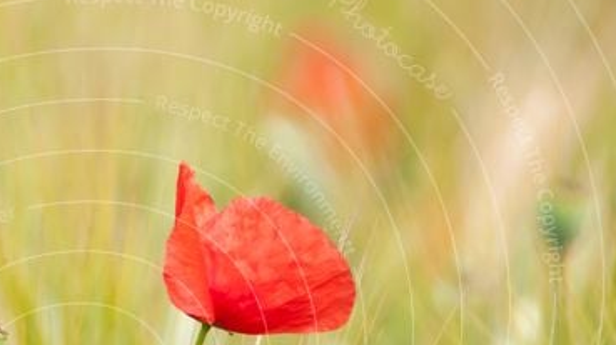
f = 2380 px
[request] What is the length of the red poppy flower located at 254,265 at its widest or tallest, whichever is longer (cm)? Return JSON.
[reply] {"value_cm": 5.6}
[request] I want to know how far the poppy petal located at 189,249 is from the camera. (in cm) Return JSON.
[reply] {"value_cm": 67.5}
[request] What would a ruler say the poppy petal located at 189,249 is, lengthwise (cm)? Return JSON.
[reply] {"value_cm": 4.3}
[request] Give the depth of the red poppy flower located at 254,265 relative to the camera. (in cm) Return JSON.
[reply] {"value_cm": 66.8}
